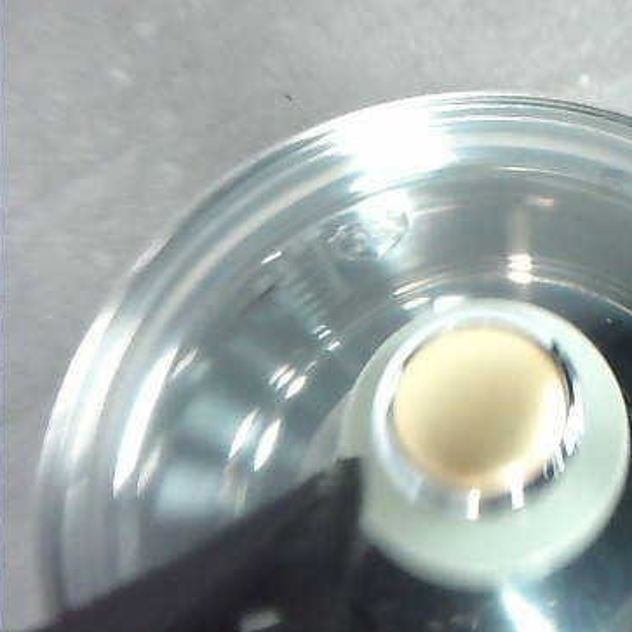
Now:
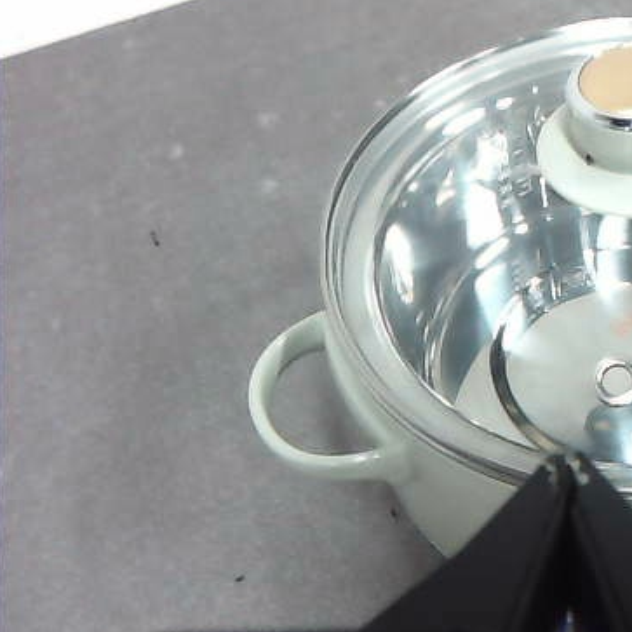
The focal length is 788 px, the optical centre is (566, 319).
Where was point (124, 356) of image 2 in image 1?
out of view
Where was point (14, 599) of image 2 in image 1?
out of view
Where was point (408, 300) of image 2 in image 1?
hidden
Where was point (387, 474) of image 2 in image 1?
out of view
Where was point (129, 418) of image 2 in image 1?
out of view
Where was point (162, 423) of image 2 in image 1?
out of view
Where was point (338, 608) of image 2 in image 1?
out of view
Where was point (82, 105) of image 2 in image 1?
out of view
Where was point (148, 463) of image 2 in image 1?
out of view
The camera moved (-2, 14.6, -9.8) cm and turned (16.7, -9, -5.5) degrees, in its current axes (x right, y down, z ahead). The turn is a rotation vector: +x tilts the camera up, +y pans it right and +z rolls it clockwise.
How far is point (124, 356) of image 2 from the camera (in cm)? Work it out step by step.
Match in image 1: out of view, so can't triangulate
Estimated depth: about 45.5 cm
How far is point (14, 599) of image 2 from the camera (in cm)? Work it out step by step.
Match in image 1: out of view, so can't triangulate
Estimated depth: about 37.0 cm
